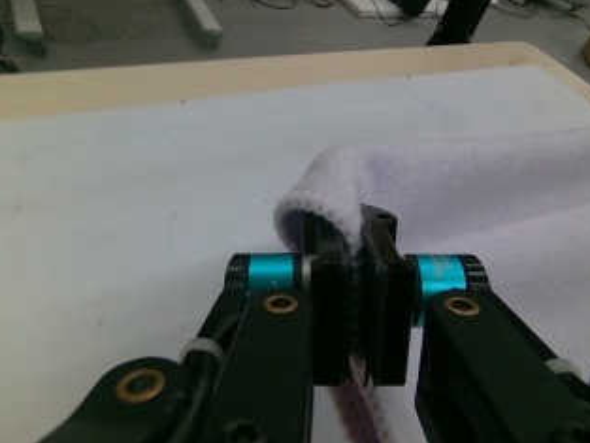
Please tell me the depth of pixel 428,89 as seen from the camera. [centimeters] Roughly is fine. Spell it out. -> thirty-five centimetres
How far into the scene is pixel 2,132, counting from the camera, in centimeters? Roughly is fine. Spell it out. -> twenty-two centimetres
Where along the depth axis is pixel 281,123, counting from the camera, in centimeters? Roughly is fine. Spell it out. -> twenty-seven centimetres
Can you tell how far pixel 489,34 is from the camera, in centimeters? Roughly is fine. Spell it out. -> two hundred eighteen centimetres
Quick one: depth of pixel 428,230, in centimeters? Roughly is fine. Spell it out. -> nineteen centimetres
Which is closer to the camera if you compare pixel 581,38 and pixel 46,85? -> pixel 46,85
